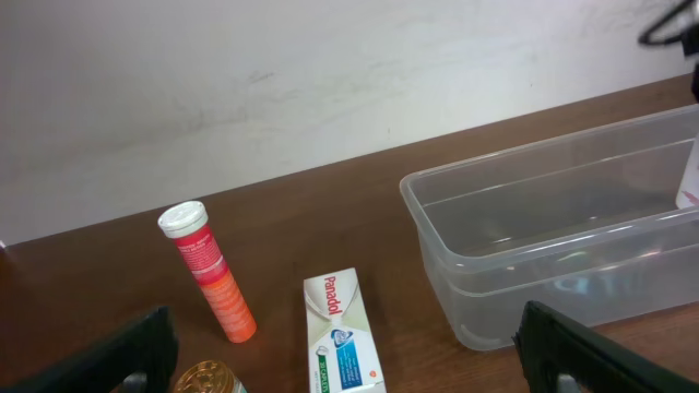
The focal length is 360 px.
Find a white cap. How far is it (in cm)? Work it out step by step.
Location: (182, 218)
Edge pixels: (161, 228), (204, 211)
Size in the image = sqrt((204 - 161)^2 + (228 - 211)^2) = 46 px
Actual size ≈ 3.1 cm
Distance = focal length * actual size / size in the image = 360 * 3.1 / 46 = 24.3 cm
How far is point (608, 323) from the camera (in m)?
0.26
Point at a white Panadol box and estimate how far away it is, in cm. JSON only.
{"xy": [343, 356], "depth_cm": 25.6}
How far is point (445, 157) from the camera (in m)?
0.56
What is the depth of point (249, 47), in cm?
53.0
